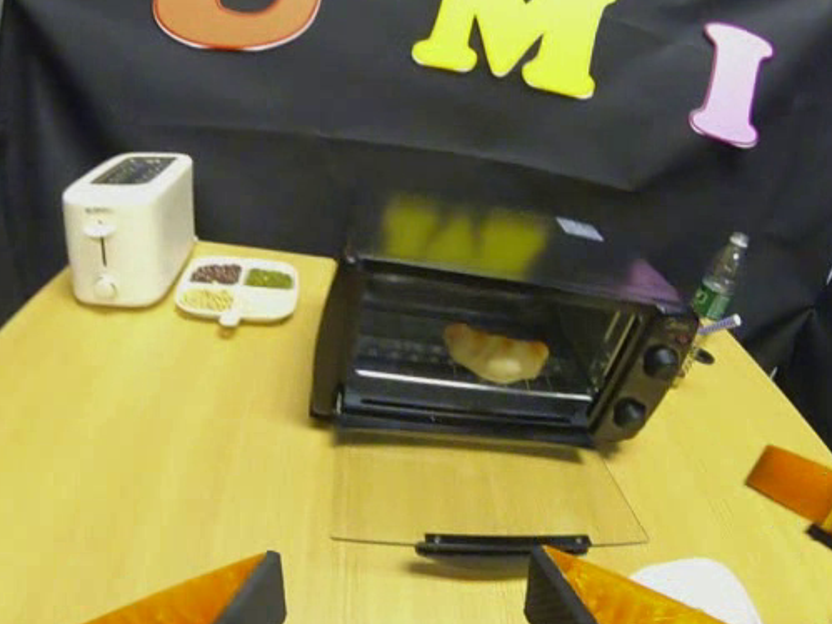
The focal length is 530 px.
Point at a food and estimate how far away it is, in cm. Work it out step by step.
Pixel: (496, 351)
Endpoints: (446, 346), (543, 368)
Apparent size = √((543 − 446)² + (368 − 346)²) = 99 px
Actual size ≈ 9.4 cm
Distance from the camera = focal length × actual size ÷ apparent size = 530 × 9.4 ÷ 99 = 50.3 cm
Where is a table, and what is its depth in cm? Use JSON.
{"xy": [110, 476], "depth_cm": 35.5}
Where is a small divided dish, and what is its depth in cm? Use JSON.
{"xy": [237, 289], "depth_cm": 60.9}
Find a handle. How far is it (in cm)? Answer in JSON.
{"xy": [502, 544], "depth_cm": 34.2}
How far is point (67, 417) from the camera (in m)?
0.387
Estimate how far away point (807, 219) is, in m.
0.901
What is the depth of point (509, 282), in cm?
39.5
